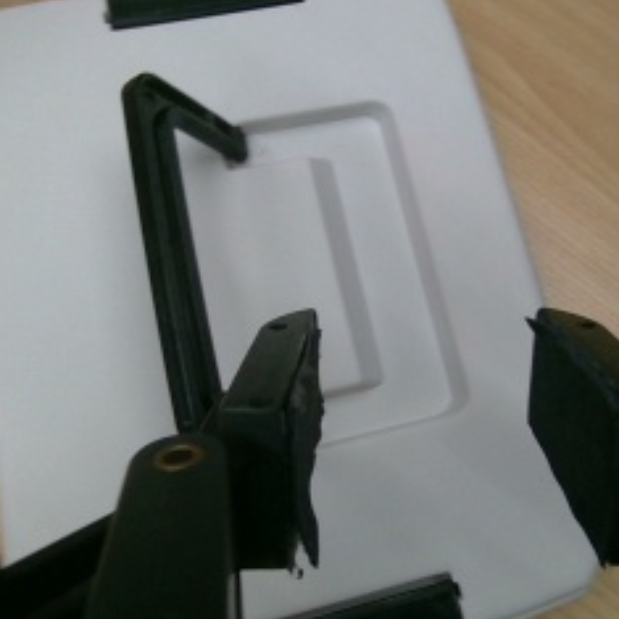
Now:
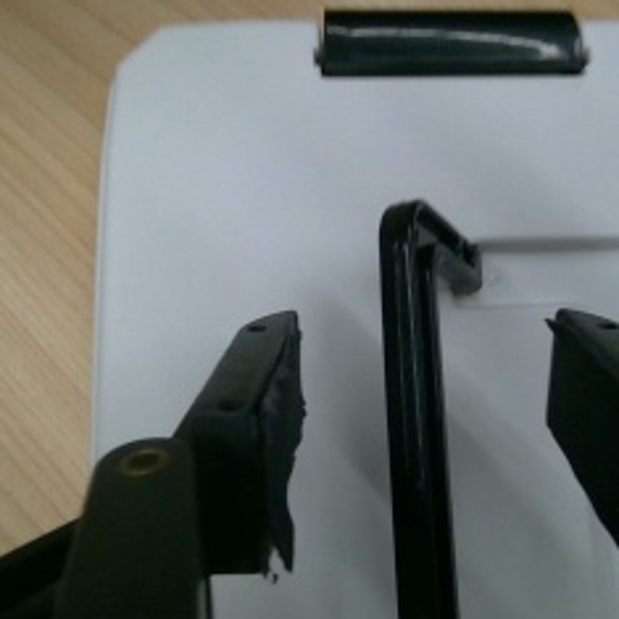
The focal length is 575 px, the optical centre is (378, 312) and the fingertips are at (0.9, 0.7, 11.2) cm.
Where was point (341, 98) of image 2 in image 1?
[126, 42]
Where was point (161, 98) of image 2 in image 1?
out of view
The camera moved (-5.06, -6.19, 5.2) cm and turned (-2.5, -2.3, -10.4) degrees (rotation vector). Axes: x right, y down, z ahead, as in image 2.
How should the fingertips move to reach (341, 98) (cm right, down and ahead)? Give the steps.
Same point in image 1: (126, 42)
Lens distortion: small
Without the rotation = (126, 42) rotated by (2.5, 2.3, 10.4) degrees = (203, -25)
Parallax in x = 203 - 341 = -138 px
Pixels from centre = 203 - 378 = -175 px
Depth = (focal length * move right - pixels from centre * move ahead) / parallax = (575 * (-5.06) - (-175) * 5.2) / (-138) = (-2909.5 - (-910)) / (-138) = -1999.5 / (-138) = 14.5 cm
Right of the camera = (x - centre x) * depth / focal length = (341 - 378) * 14.5 / 575 = -0.9 cm
Down from the camera = (y - centre y) * depth / focal length = (98 - 312) * 14.5 / 575 = -5.4 cm
From the fingertips = (right, down, depth) - fingertips = (-0.9, -5.4, 14.5) - (0.9, 0.7, 11.2) = (-1.8, -6.1, 3.3) cm
Would closing now pinch that exact spot? no
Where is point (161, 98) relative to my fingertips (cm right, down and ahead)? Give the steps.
Same point in image 1: out of view, so can't triangulate
Estimated depth ~ 14.6 cm
Right of the camera = (x - centre x) * depth / focal length = (161 - 378) * 14.6 / 575 = -5.5 cm
Down from the camera = (y - centre y) * depth / focal length = (98 - 312) * 14.6 / 575 = -5.4 cm
From the fingertips = (right, down, depth) - fingertips = (-5.5, -5.4, 14.6) - (0.9, 0.7, 11.2) = (-6.4, -6.1, 3.4) cm
Would closing now pinch that exact spot? no
